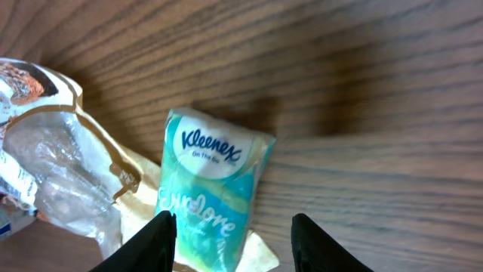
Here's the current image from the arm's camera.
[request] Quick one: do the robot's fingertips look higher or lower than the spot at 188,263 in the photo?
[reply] Higher.
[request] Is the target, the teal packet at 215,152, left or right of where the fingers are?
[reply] Left.
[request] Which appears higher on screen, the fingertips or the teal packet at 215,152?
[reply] The teal packet at 215,152.
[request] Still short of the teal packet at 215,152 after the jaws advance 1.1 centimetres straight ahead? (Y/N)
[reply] Y.
